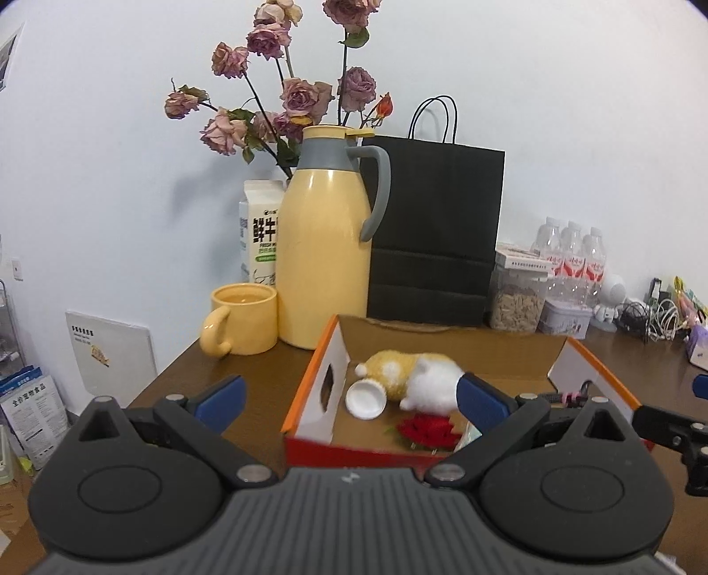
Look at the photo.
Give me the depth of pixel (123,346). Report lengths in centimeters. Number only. 81.5
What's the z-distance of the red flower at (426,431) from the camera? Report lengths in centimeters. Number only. 26.6
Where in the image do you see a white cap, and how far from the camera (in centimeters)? (365,398), 32.7 cm
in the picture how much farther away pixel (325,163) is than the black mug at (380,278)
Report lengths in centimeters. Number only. Not visible
